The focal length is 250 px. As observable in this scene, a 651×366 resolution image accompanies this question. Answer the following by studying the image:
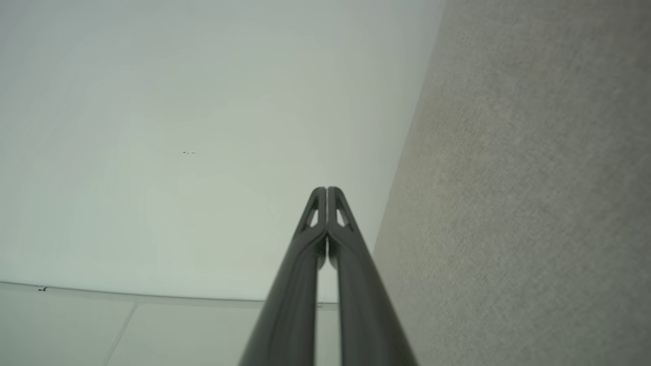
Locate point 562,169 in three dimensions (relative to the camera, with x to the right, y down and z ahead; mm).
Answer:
(130, -6, 132)

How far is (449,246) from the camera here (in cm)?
23.1

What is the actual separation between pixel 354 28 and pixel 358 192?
16.34 inches

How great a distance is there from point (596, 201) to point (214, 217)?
2.529 ft

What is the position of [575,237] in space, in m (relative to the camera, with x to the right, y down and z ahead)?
(0.130, 0.030, 0.123)

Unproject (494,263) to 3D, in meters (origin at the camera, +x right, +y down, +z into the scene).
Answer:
(0.122, 0.060, 0.176)

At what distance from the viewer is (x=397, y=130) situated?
63.1 centimetres

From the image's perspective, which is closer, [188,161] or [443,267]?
[443,267]

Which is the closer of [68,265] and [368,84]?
[368,84]

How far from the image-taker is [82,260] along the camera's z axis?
80.1cm

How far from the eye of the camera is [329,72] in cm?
55.7

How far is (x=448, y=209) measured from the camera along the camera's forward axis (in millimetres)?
237

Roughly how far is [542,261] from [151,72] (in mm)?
722

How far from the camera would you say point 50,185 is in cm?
64.8

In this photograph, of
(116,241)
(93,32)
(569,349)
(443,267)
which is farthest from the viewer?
(116,241)

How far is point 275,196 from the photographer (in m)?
0.732

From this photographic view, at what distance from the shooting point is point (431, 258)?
263 mm

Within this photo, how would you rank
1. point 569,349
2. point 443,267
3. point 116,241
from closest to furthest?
1. point 569,349
2. point 443,267
3. point 116,241

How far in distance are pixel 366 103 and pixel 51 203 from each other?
0.917m

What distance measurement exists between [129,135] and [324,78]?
0.493m

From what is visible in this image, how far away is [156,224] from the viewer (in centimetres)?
73.4

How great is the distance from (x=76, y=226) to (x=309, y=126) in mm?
776
